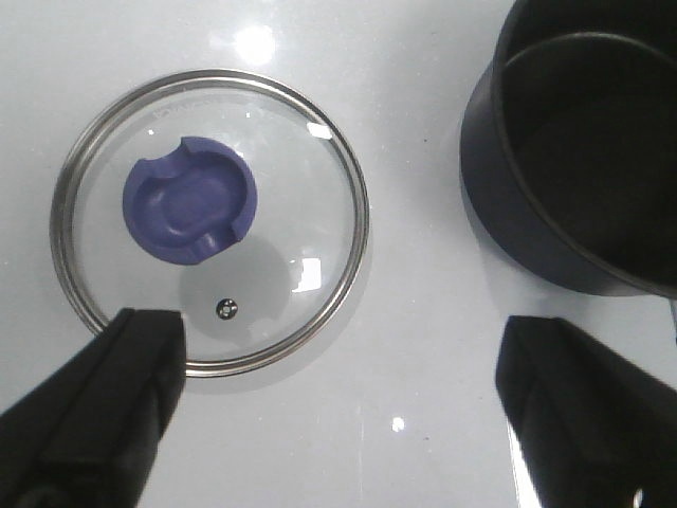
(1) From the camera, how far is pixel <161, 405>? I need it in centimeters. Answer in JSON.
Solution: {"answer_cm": 9.2}
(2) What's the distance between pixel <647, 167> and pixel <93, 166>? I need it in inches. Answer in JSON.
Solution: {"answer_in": 12.6}
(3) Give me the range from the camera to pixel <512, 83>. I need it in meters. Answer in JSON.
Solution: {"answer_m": 0.306}
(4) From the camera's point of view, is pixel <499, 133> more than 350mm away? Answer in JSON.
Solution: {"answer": false}
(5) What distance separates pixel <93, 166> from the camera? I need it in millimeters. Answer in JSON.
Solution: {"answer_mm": 306}
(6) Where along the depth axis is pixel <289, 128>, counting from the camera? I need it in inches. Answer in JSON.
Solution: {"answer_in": 12.2}
